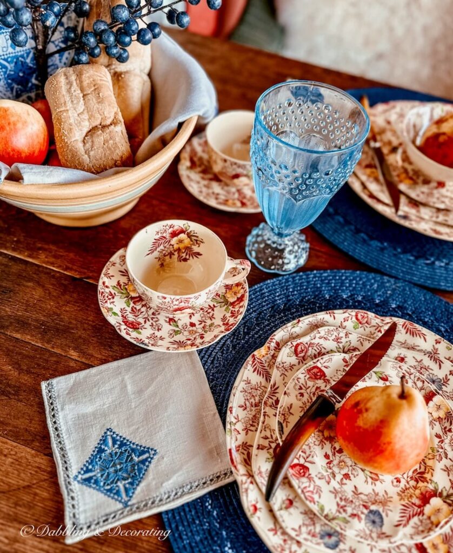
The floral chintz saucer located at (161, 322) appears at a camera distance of 71.0 cm.
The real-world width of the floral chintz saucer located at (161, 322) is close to 12.9 cm.
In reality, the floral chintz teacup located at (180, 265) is 8.8 cm wide.
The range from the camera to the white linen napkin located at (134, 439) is 64.4 cm.
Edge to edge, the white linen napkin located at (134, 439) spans 15.0 cm.
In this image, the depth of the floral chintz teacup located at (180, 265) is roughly 74.5 cm.
